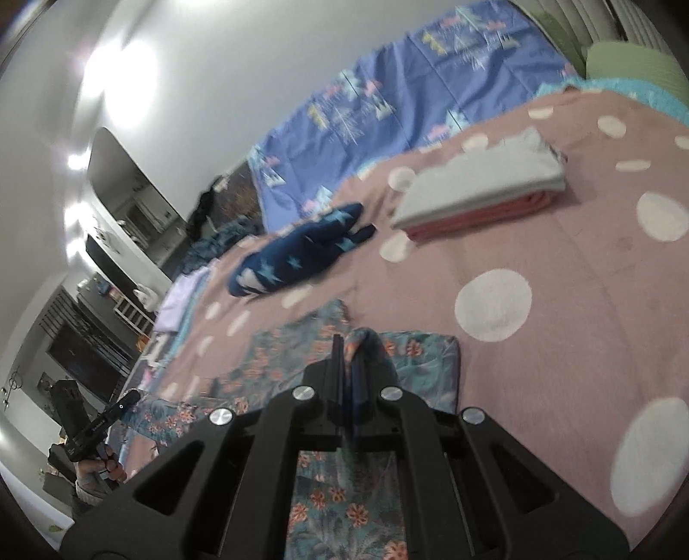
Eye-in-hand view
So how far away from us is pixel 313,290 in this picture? 426 mm
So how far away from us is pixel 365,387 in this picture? 86 mm
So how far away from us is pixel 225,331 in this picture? 575 mm
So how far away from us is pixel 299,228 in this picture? 458 mm
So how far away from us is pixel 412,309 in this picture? 256 mm
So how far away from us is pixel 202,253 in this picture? 1236 mm
